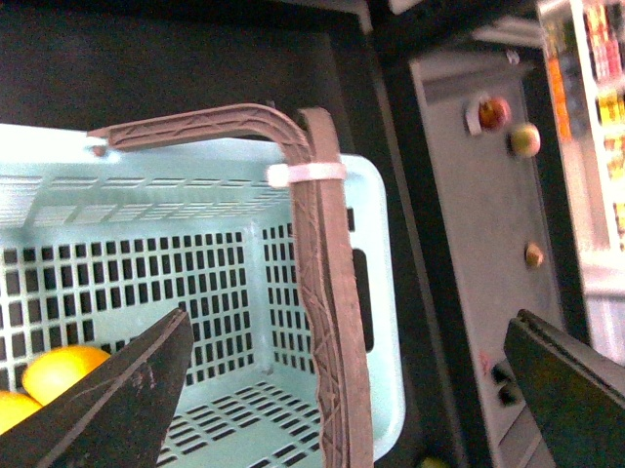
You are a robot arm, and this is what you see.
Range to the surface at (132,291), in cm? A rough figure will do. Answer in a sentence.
The surface at (132,291) appears at a camera distance of 41 cm.
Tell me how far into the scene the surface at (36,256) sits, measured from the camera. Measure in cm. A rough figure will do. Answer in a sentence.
From the lens, the surface at (36,256) is about 35 cm away.
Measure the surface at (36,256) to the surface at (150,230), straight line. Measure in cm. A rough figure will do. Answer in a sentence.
The surface at (36,256) and the surface at (150,230) are 10 cm apart.
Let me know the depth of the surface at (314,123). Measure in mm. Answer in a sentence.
The distance from the camera to the surface at (314,123) is 180 mm.
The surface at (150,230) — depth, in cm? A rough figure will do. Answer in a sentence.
The camera is separated from the surface at (150,230) by 42 cm.
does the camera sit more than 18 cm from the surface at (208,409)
Yes.
